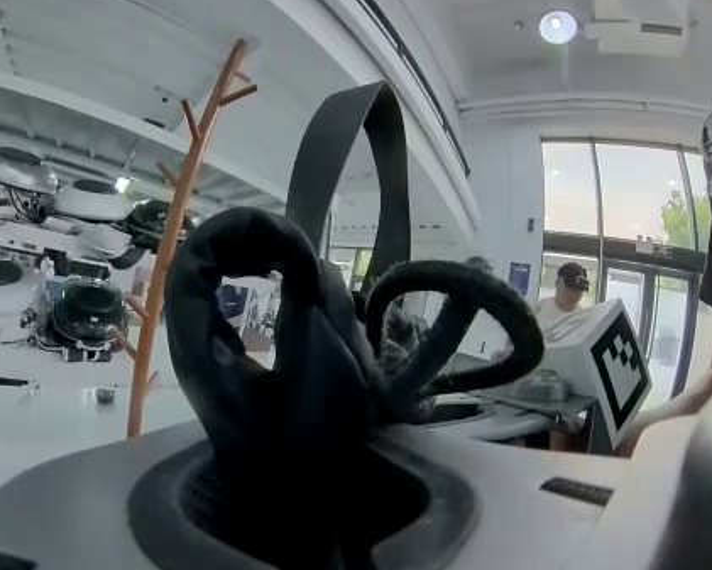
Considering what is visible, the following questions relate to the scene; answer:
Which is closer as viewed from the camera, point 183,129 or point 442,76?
point 183,129

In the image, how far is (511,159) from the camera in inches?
171.76

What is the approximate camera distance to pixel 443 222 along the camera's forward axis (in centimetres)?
366.8

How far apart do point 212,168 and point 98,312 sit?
73.9 centimetres

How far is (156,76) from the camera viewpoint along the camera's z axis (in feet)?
4.63

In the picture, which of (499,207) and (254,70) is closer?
(254,70)

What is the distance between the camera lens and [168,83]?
152.5cm

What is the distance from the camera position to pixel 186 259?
0.213ft

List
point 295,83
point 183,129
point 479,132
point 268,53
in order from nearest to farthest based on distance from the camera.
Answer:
point 268,53 < point 295,83 < point 183,129 < point 479,132

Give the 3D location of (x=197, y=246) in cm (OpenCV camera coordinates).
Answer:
(-4.7, -1.2, 6.7)

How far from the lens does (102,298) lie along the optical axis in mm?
711

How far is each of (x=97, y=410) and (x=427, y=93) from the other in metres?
4.31

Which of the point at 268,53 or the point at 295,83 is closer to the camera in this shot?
the point at 268,53

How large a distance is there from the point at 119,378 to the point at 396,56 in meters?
2.48

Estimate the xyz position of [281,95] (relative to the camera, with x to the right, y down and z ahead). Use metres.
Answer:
(-0.527, -1.524, 1.711)

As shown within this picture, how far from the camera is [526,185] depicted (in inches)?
167.54

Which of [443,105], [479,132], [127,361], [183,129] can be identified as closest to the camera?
[127,361]

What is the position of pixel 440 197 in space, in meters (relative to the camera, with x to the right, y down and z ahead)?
(0.981, -0.991, 2.867)

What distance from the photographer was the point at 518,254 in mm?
4243

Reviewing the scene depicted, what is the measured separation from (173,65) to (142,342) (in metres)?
2.29

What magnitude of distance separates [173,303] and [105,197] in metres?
1.06

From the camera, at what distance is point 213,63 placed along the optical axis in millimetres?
1386

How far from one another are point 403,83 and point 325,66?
2.241ft
